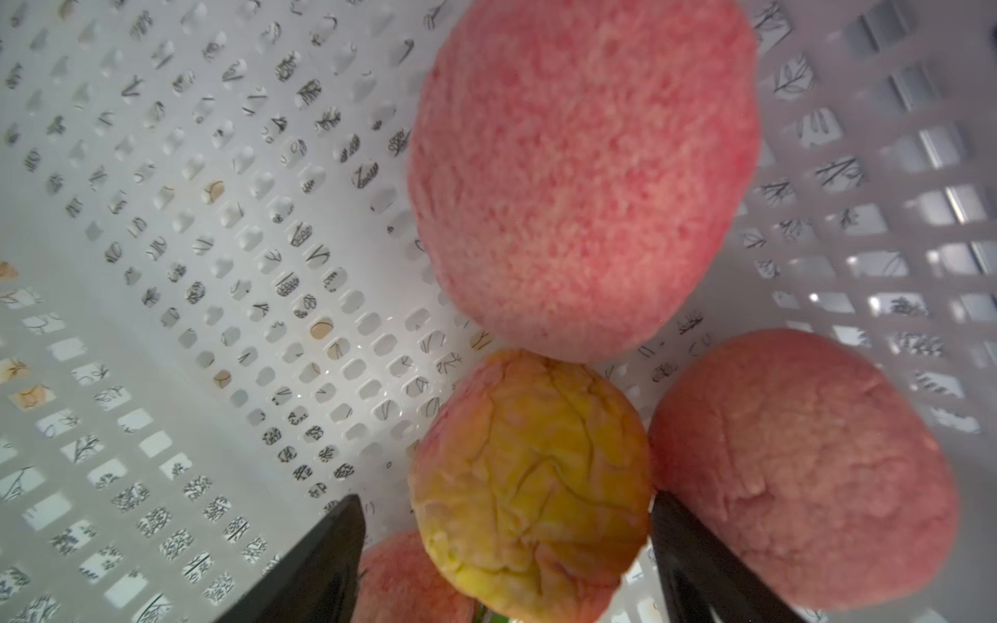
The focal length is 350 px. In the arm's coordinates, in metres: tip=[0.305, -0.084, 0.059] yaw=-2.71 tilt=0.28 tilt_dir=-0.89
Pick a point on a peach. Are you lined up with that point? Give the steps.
Peach: pixel (535, 473)
Where the gripper would land: (505, 513)
Offset right in the picture ≈ 0.007 m
Offset up in the picture ≈ 0.018 m
Picture right, in the arm's axes = (cos(yaw), sin(yaw)) = (cos(-2.71), sin(-2.71)) = (-0.908, -0.418)
Picture up, in the arm's axes = (-sin(yaw), cos(yaw)) = (0.418, -0.908)
Move = offset right × picture right + offset up × picture up = 0.007 × (-0.908, -0.418) + 0.018 × (0.418, -0.908) = (0.001, -0.019) m
New position = tip + move = (0.305, -0.084) + (0.001, -0.019) = (0.306, -0.103) m
Length of the move = √(0.001² + (-0.019)²) = 0.019 m
Lined up (within 0.02 m)? 0.019 < 0.02, so yes
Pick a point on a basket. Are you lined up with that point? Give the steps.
Basket: pixel (162, 270)
Where the gripper would land: (505, 513)
Offset right in the picture ≈ -0.136 m
Offset up in the picture ≈ 0.057 m
Picture right, in the arm's axes = (cos(yaw), sin(yaw)) = (cos(-2.71), sin(-2.71)) = (-0.908, -0.418)
Picture up, in the arm's axes = (-sin(yaw), cos(yaw)) = (0.418, -0.908)
Move = offset right × picture right + offset up × picture up = -0.136 × (-0.908, -0.418) + 0.057 × (0.418, -0.908) = (0.147, 0.005) m
New position = tip + move = (0.305, -0.084) + (0.147, 0.005) = (0.452, -0.079) m
Length of the move = √(0.147² + 0.005²) = 0.147 m
Lined up (within 0.02 m)? 0.147 ≥ 0.02, so no
